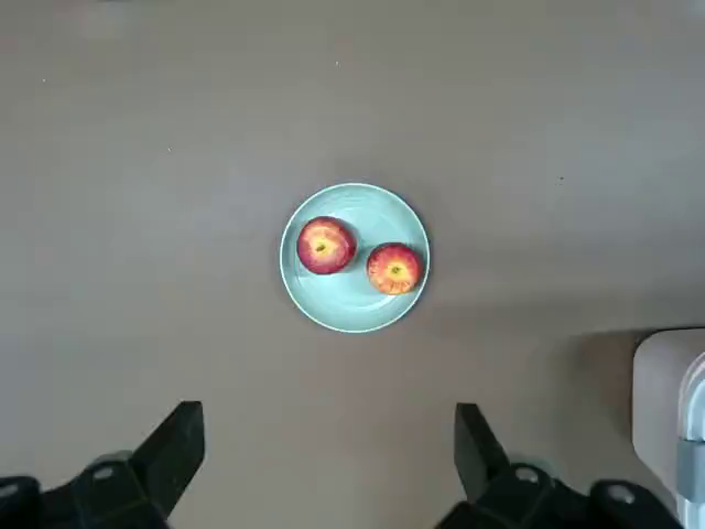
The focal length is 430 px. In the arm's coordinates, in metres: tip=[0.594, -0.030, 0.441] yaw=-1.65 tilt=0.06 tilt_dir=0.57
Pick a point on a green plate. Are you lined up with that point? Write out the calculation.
Green plate: at (342, 300)
Spot straight below the gripper: (365, 282)
Error right in the picture: about -0.032 m
Error up in the picture: about -0.024 m
Picture right, in the arm's axes = (cos(yaw), sin(yaw)) = (cos(-1.65), sin(-1.65)) = (-0.079, -0.997)
Picture up, in the arm's axes = (-sin(yaw), cos(yaw)) = (0.997, -0.079)
Move = error right * picture right + error up * picture up = -0.032 * (-0.079, -0.997) + (-0.024) * (0.997, -0.079) = (-0.021, 0.034) m
New position = tip + move = (0.594, -0.030) + (-0.021, 0.034) = (0.573, 0.004) m
Length of the move = sqrt((-0.021)^2 + 0.034^2) = 0.040 m
Lined up (within 0.02 m)? 0.040 >= 0.02, so no
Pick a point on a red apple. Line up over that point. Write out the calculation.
Red apple: at (326, 245)
Spot straight below the gripper: (365, 282)
Error right in the picture: about -0.045 m
Error up in the picture: about 0.054 m
Picture right, in the arm's axes = (cos(yaw), sin(yaw)) = (cos(-1.65), sin(-1.65)) = (-0.079, -0.997)
Picture up, in the arm's axes = (-sin(yaw), cos(yaw)) = (0.997, -0.079)
Move = error right * picture right + error up * picture up = -0.045 * (-0.079, -0.997) + 0.054 * (0.997, -0.079) = (0.057, 0.041) m
New position = tip + move = (0.594, -0.030) + (0.057, 0.041) = (0.651, 0.011) m
Length of the move = sqrt(0.057^2 + 0.041^2) = 0.070 m
Lined up before moving (within 0.02 m)? 0.070 >= 0.02, so no
